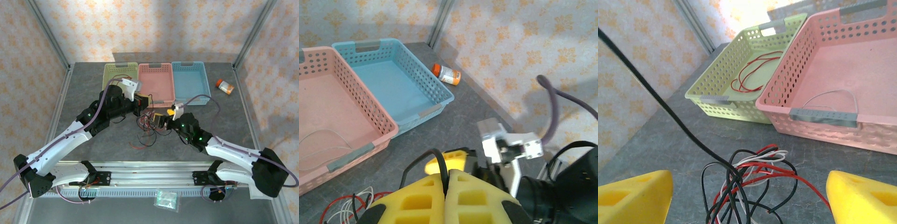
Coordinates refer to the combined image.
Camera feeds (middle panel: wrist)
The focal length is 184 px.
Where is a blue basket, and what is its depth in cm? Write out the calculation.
Pixel: (425, 77)
Opposite edges: (372, 41), (427, 120)
Size in the image = sqrt((427 - 372)^2 + (120 - 41)^2) = 96 px
Real size: about 29.1 cm
Depth = focal length * real size / size in the image = 184 * 29.1 / 96 = 55.8 cm
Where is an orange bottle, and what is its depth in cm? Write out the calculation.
Pixel: (446, 73)
Opposite edges: (431, 70), (460, 79)
Size in the image = sqrt((460 - 431)^2 + (79 - 70)^2) = 30 px
Real size: about 11.0 cm
Depth = focal length * real size / size in the image = 184 * 11.0 / 30 = 67.5 cm
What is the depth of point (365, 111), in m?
0.451
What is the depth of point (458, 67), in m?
0.841
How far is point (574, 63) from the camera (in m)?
0.557
